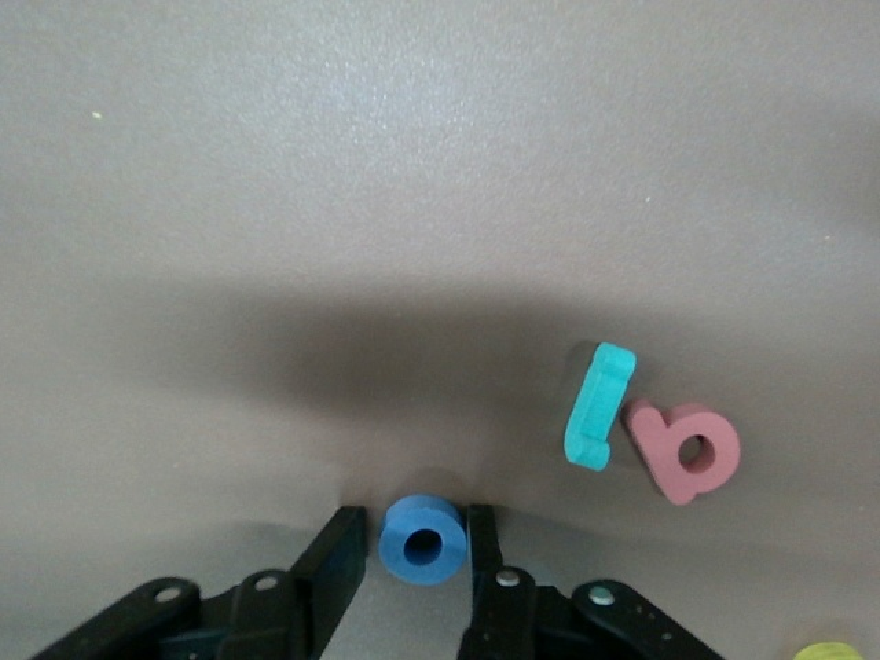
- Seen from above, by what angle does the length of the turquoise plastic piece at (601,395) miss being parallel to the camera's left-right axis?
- 74 degrees
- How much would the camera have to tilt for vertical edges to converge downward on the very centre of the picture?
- 12 degrees
